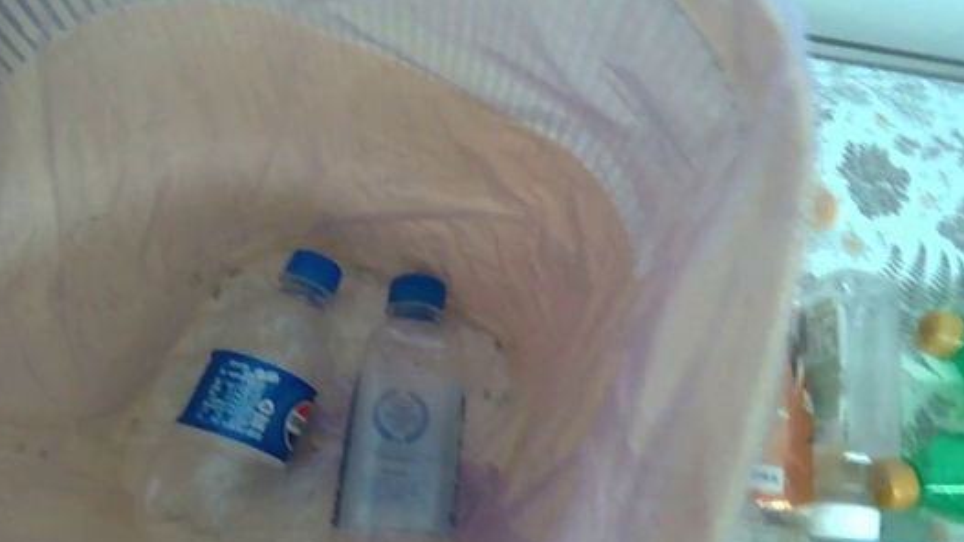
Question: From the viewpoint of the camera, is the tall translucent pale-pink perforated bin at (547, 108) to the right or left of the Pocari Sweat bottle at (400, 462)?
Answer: right

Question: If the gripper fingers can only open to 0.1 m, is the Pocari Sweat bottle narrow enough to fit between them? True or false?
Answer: true

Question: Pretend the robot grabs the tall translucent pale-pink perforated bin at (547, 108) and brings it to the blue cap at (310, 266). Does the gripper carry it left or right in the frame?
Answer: left

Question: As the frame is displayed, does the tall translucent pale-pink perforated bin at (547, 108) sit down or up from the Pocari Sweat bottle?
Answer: up

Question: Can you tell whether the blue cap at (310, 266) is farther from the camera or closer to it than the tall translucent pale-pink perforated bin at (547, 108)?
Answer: farther

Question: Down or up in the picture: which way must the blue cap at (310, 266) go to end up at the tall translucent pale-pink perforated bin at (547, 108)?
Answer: up

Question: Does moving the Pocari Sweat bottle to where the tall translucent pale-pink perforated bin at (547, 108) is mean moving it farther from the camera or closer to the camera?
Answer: closer

